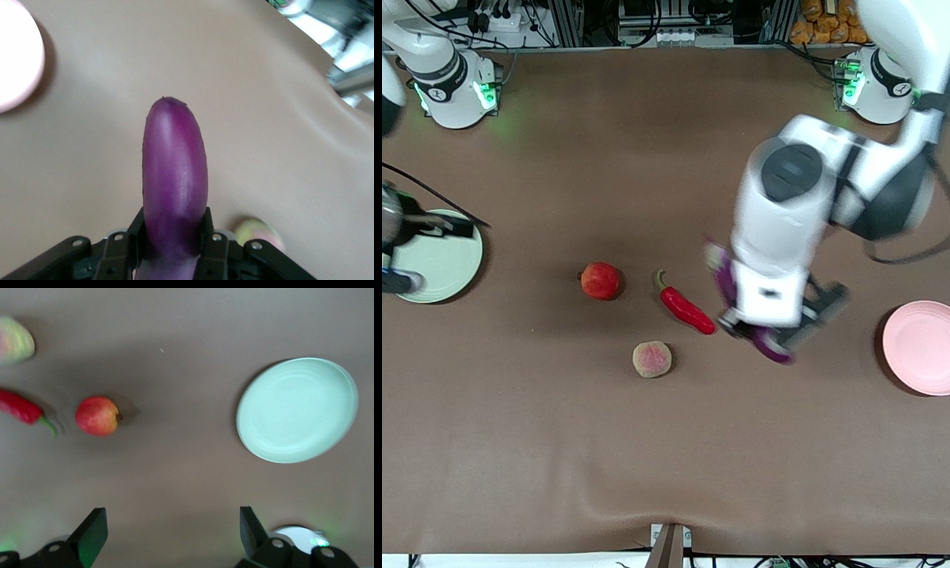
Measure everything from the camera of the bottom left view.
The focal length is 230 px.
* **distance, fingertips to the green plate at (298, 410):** 39 centimeters.
